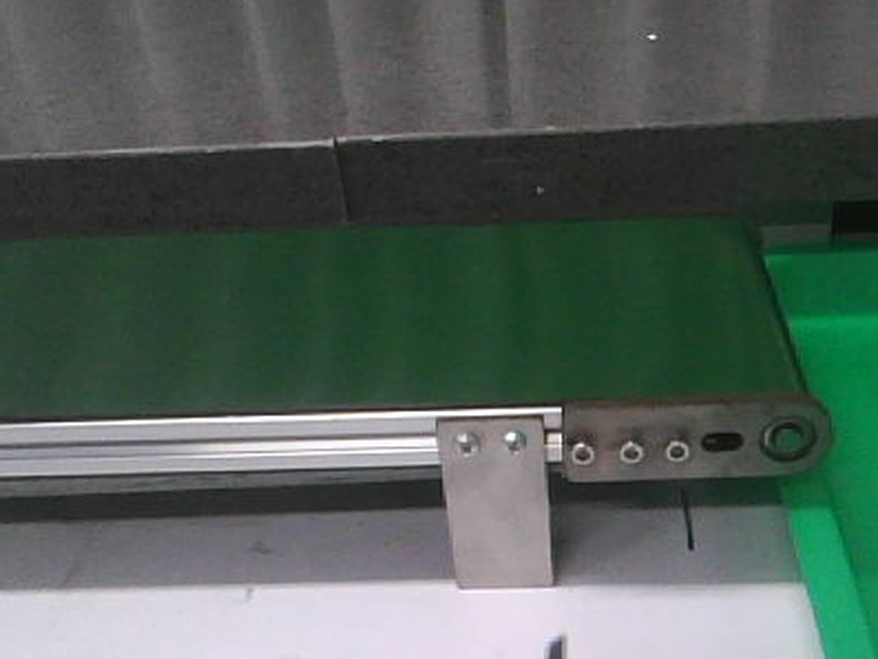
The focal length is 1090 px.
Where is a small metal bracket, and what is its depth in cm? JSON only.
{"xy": [489, 454], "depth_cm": 33.8}
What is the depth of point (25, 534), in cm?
41.2
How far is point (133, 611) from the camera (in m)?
0.37
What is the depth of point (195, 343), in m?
0.38
